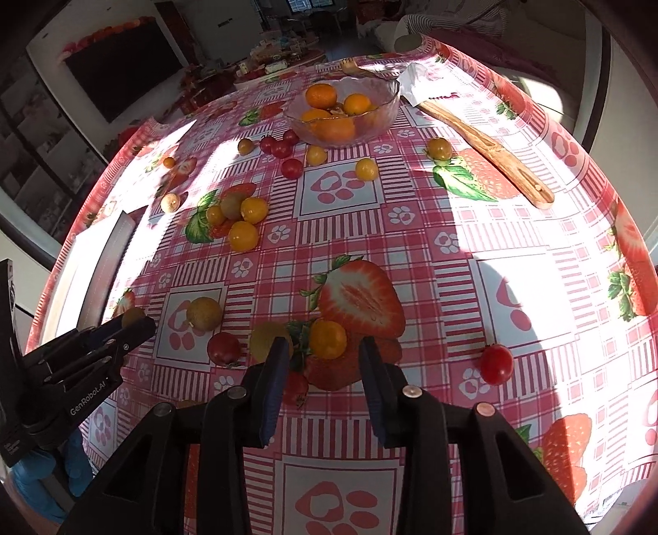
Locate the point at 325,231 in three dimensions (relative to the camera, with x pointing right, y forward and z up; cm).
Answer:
(0.3, 18.9, 3.7)

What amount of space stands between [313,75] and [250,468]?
0.623m

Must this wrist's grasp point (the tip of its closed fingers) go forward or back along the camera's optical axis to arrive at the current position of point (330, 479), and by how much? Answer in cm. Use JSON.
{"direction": "back", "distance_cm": 2.1}

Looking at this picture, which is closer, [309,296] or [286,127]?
[309,296]

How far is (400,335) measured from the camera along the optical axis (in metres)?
0.139

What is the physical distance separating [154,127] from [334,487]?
0.870 meters

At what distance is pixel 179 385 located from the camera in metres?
0.159

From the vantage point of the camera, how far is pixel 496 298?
0.131 meters

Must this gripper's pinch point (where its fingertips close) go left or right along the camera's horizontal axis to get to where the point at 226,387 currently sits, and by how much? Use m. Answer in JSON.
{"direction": "left", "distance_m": 0.065}

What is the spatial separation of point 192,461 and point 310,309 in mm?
140

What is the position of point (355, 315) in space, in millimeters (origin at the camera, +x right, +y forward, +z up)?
(20, 152, -21)

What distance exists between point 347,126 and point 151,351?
0.869 ft

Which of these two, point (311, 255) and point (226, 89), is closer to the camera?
point (311, 255)

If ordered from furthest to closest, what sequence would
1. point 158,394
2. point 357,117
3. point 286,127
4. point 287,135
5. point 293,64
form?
point 293,64
point 286,127
point 287,135
point 357,117
point 158,394

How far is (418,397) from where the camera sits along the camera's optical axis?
68mm

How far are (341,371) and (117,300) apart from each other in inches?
10.91

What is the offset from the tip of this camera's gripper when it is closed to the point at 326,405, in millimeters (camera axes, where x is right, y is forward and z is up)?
(1, 2, -34)

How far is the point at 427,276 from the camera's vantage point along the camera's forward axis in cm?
15.1

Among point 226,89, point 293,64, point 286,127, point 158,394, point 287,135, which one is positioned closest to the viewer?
point 158,394

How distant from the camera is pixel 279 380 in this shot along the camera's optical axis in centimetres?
8.6

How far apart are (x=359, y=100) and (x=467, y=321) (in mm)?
252

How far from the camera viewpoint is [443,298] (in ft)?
0.465

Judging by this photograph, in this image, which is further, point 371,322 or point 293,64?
point 293,64

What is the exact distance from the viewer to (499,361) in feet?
0.341

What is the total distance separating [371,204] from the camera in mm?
189

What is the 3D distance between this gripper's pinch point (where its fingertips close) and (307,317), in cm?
3.5

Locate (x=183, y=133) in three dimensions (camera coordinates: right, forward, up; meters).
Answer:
(-0.322, 0.449, 0.341)
